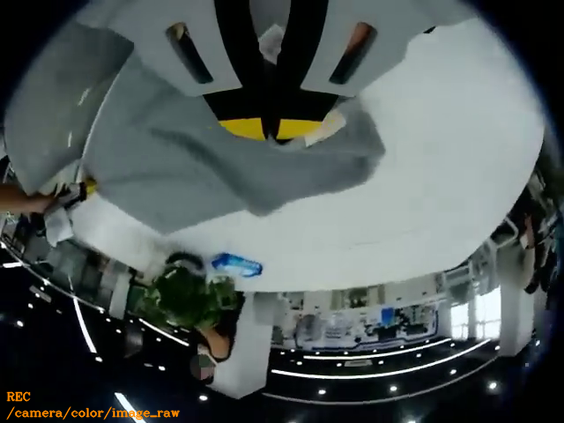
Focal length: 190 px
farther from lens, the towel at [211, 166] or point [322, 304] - point [322, 304]
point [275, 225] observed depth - 0.42 m
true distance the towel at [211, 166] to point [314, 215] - 0.22 m
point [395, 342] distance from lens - 3.48 m
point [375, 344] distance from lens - 3.78 m
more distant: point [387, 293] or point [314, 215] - point [387, 293]
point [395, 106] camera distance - 0.16 m
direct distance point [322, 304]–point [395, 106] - 2.74 m
